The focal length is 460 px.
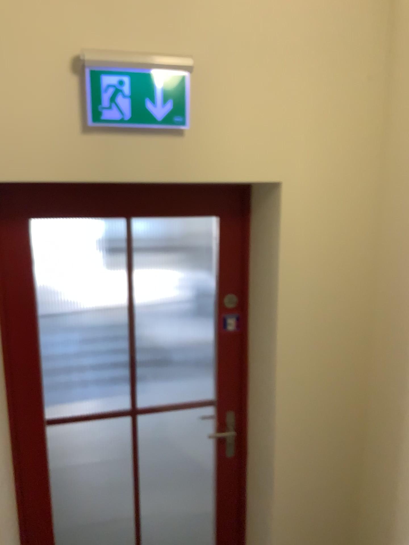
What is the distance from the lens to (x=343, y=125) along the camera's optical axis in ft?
5.43

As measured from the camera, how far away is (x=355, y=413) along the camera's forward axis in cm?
190

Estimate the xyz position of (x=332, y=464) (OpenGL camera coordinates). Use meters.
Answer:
(0.53, -0.80, -1.92)

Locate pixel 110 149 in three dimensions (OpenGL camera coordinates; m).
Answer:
(-0.30, 0.39, -1.48)

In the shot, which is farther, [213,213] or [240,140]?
[213,213]

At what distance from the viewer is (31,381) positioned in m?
1.90

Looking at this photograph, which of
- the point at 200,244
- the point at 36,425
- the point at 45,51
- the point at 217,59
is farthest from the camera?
the point at 200,244

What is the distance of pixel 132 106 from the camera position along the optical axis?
1430 mm

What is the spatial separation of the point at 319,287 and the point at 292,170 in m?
0.45

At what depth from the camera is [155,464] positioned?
11.4 feet

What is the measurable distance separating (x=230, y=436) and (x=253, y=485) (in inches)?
9.2

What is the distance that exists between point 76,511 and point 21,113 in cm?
262

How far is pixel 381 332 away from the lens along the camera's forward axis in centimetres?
162

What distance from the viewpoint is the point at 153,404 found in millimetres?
2186

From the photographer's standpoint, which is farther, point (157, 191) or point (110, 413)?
point (110, 413)

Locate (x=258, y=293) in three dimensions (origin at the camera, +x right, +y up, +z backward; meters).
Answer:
(0.22, -0.10, -1.92)

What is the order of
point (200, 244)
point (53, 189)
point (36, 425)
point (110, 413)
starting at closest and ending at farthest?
point (53, 189), point (36, 425), point (110, 413), point (200, 244)

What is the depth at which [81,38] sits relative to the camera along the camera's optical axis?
4.58ft

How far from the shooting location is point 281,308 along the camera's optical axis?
1.73 meters

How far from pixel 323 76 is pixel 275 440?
4.51 feet

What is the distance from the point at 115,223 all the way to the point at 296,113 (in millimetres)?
819

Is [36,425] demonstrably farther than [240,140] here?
Yes

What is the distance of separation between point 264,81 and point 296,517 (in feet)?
5.64
